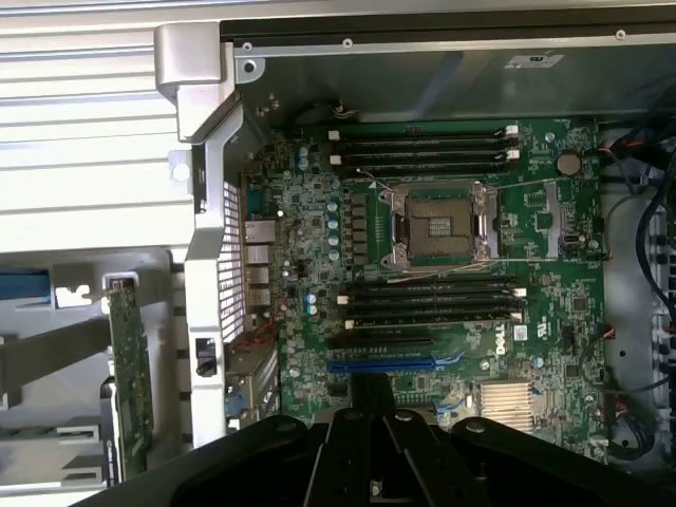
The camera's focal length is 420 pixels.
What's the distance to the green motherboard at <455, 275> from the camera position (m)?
0.355 m
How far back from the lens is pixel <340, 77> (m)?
0.252 m
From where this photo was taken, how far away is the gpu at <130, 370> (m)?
0.318 m
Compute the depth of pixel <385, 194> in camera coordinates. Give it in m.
0.354 m
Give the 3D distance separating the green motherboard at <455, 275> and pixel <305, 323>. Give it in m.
0.135 m
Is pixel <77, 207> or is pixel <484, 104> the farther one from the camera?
Pixel <77, 207>
